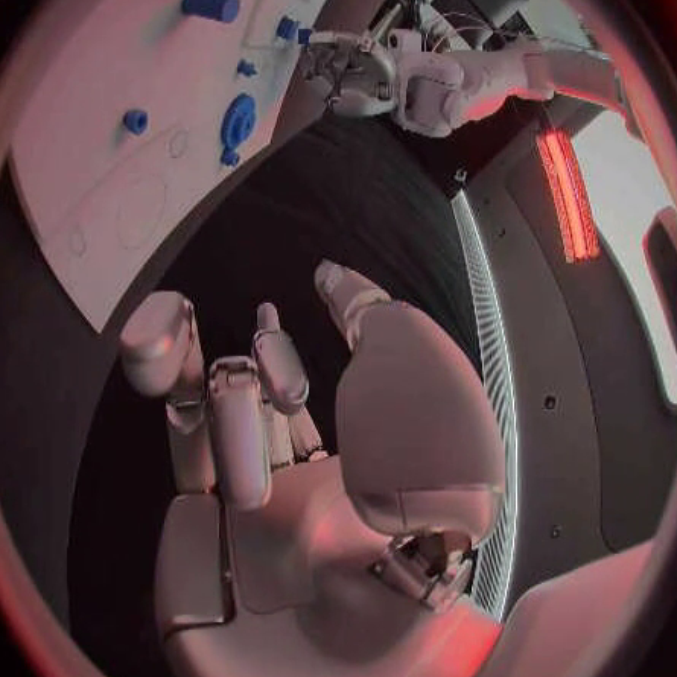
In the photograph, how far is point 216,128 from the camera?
0.529 ft

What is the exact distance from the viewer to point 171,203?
15.7 centimetres

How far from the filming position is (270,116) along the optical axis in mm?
259

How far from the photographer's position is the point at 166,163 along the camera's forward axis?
12.0 centimetres

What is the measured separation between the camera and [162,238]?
0.169 meters

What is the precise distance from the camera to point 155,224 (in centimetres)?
14.8

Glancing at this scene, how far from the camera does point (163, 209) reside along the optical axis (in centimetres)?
14.9

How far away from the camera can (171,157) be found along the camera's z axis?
12.2 centimetres
